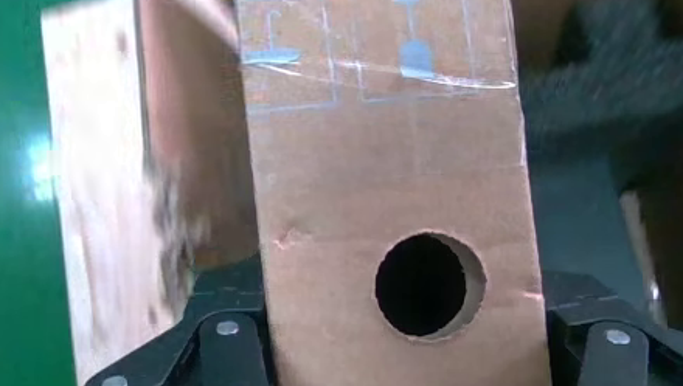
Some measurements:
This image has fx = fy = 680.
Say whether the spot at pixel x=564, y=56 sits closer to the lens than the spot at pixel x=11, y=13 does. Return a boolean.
True

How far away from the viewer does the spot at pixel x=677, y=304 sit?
Roughly 0.468 meters

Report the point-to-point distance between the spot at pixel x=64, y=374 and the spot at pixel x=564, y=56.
Roughly 0.423 meters

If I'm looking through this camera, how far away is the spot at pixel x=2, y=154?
Roughly 0.527 meters

